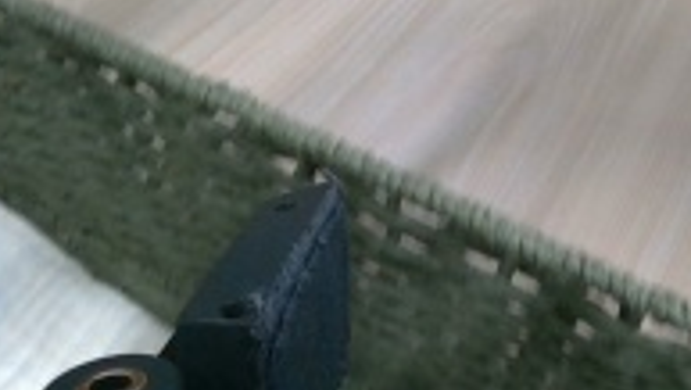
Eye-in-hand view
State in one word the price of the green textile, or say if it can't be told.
Unknown
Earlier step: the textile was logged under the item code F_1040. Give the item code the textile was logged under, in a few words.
F_1040
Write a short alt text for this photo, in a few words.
Dark gripper tip at a green rug's edge
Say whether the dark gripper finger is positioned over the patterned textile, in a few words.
Yes, it is.
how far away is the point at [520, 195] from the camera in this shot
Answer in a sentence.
The distance from the camera to the point at [520, 195] comes out to 12.3 inches.
